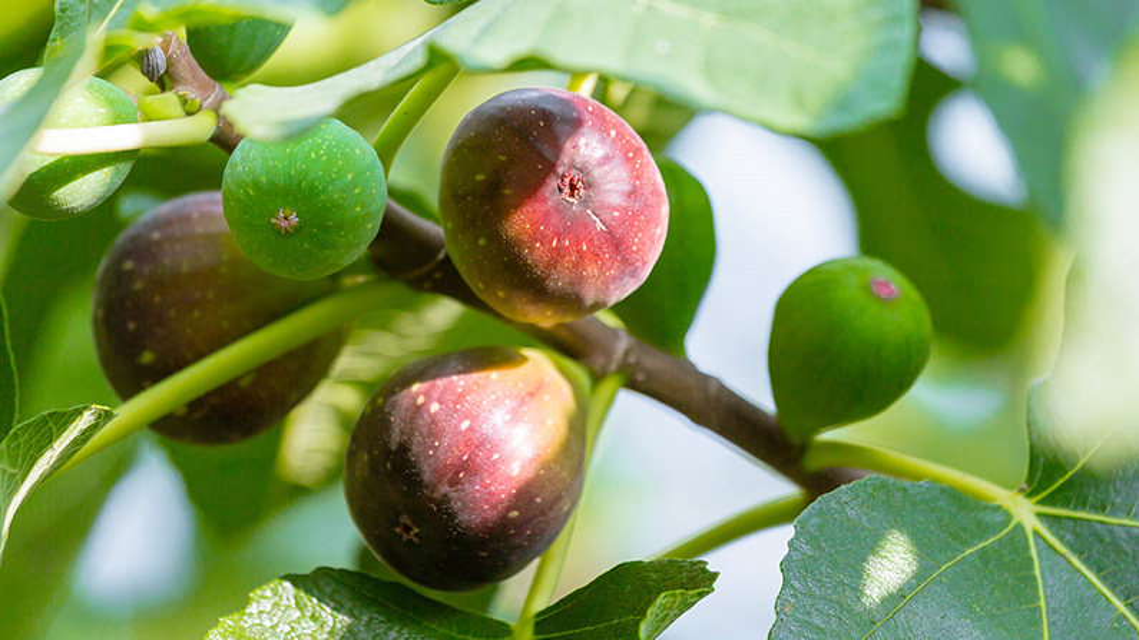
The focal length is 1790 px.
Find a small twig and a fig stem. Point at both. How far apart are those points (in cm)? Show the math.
Small twig: at (578, 337), depth ≈ 35.8 cm
Fig stem: at (237, 362), depth ≈ 33.8 cm
Difference across the image ≈ 6.5 cm
Depth difference = 35.8 - 33.8 = 2.0 cm
Straight-line distance = sqrt(difference across the image^2 + depth difference^2) = sqrt(6.5^2 + 2.0^2) = 6.8 cm
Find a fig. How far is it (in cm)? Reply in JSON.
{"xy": [196, 318], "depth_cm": 35.1}
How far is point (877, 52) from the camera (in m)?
0.233
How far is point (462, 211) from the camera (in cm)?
31.1
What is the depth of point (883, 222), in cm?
50.8
